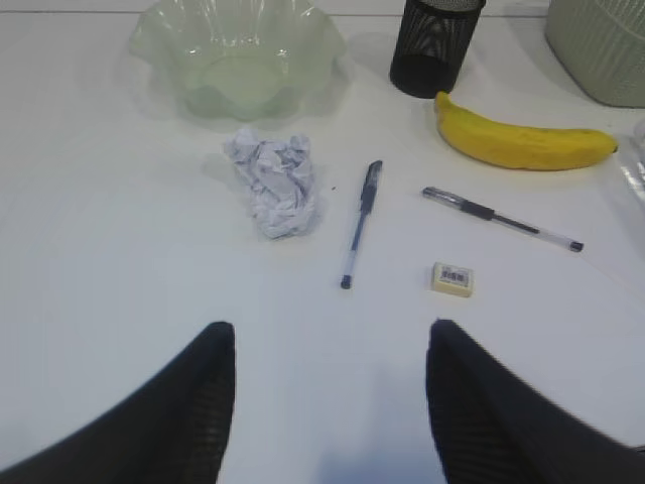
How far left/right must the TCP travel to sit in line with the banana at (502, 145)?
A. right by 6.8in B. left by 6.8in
A. right by 6.8in
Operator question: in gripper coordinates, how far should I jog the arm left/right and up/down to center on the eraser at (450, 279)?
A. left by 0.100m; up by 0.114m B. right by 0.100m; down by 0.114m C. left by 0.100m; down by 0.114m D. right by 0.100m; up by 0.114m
B. right by 0.100m; down by 0.114m
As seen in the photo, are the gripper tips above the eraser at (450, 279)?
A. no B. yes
A. no
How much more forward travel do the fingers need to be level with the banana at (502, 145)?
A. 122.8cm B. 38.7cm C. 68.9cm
B. 38.7cm
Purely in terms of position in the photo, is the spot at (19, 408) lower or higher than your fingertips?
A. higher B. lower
B. lower
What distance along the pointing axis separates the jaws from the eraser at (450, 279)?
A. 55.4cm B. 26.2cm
B. 26.2cm
